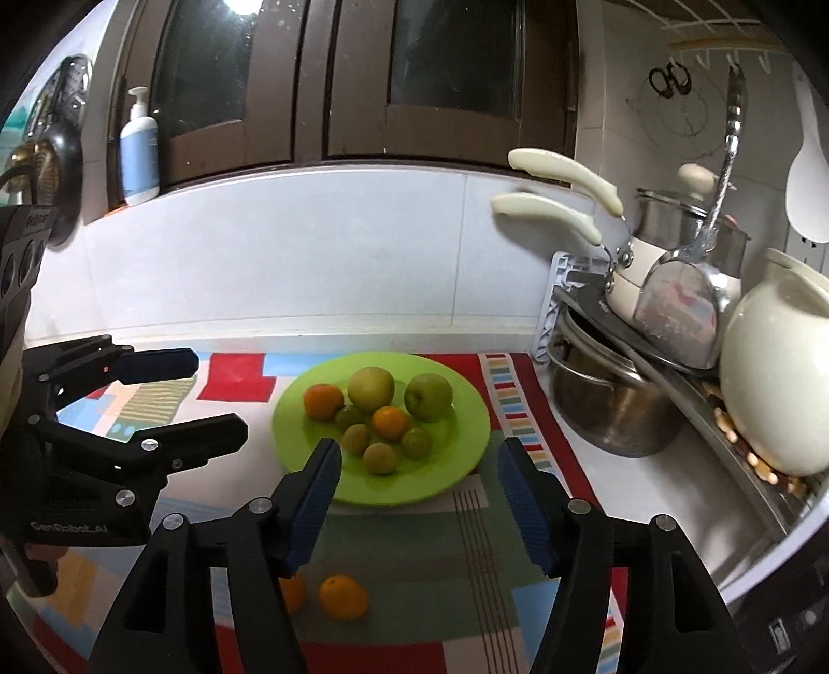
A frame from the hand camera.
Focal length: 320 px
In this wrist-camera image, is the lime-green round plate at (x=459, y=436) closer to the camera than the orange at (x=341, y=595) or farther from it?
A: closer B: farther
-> B
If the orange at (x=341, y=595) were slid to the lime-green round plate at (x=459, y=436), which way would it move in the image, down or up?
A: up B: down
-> A
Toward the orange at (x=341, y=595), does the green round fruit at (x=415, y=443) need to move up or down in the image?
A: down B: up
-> A
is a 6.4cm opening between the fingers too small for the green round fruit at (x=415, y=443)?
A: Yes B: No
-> B
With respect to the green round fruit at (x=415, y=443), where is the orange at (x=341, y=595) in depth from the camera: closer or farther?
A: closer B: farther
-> A
